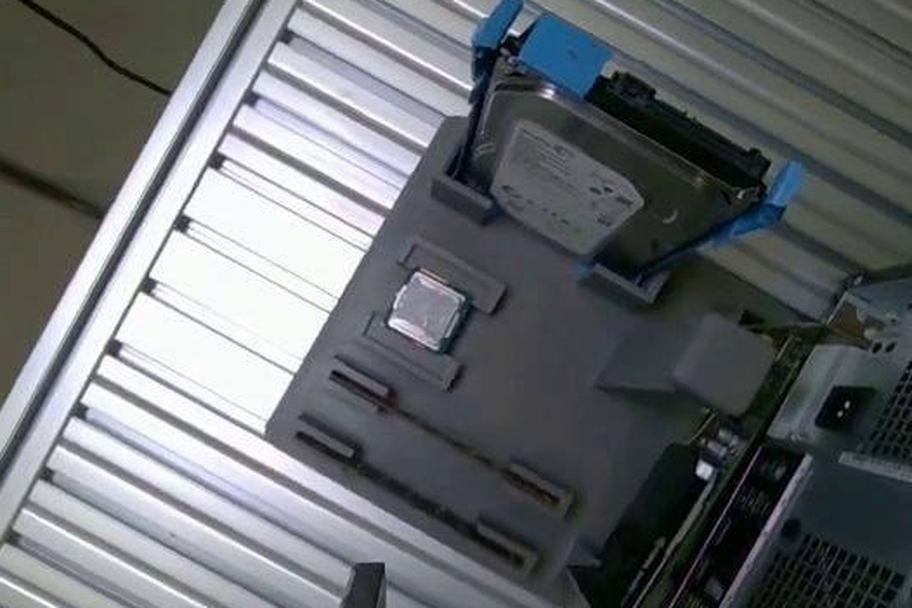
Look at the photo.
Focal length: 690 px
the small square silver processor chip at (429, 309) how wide Approximately 3.4 centimeters.
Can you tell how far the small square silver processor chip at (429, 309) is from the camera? Approximately 36.0 centimeters.
